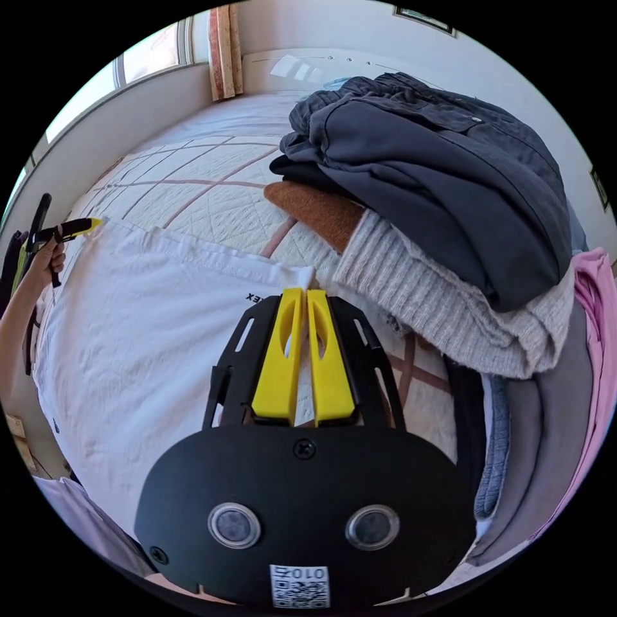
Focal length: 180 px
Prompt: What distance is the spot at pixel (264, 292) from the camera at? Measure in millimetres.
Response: 169 mm.

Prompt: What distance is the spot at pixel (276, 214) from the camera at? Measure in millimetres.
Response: 207 mm.

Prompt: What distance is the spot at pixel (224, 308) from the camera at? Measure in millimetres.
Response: 161 mm.

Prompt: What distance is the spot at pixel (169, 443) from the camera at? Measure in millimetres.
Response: 113 mm.

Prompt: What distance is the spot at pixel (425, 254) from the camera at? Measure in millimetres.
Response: 105 mm.

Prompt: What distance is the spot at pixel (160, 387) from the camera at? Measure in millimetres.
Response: 130 mm.

